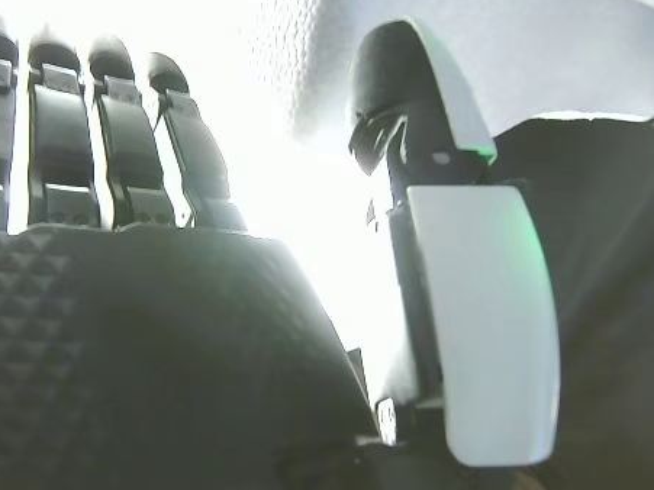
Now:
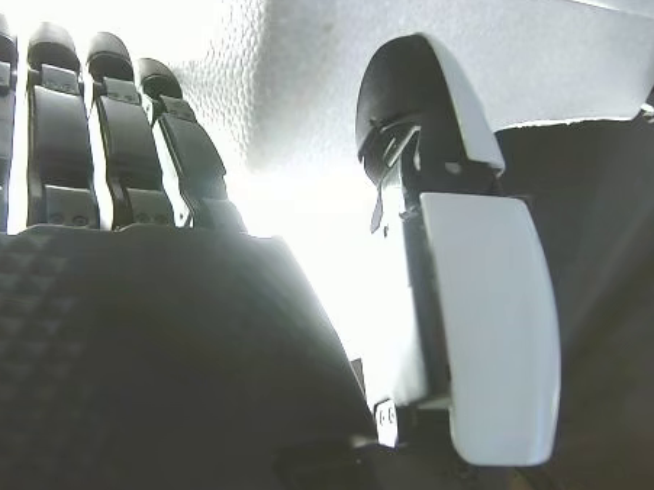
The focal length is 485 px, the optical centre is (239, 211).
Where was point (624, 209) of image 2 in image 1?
[616, 209]
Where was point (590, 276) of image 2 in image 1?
[582, 274]
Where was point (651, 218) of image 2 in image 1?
[642, 218]
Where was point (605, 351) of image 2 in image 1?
[593, 348]
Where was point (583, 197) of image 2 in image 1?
[577, 197]
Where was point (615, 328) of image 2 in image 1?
[604, 325]
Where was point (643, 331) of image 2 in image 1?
[631, 328]
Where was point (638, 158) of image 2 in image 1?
[631, 160]
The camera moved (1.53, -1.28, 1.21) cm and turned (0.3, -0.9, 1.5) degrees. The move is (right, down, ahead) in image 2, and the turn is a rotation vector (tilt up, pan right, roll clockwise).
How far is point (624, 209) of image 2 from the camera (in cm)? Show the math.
In image 1: (616, 209)
Lens distortion: too large to triangulate
Depth by eye: about 77.4 cm
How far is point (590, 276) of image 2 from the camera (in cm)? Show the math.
In image 1: (582, 274)
Lens distortion: too large to triangulate
Depth by eye: about 83.4 cm
